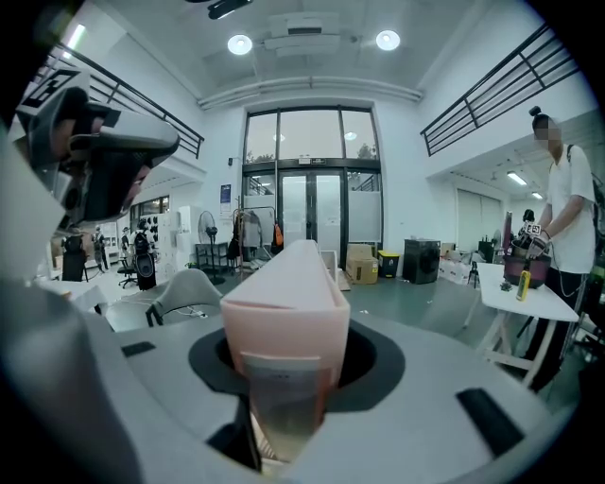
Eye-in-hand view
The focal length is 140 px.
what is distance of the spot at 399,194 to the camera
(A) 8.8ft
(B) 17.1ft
A
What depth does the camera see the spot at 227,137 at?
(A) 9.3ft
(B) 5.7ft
A
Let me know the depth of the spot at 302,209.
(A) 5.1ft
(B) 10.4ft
B
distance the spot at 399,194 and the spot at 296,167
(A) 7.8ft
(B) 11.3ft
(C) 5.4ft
A
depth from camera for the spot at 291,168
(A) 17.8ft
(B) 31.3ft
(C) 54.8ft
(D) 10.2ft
D
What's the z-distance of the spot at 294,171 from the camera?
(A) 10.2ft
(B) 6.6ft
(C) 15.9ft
A
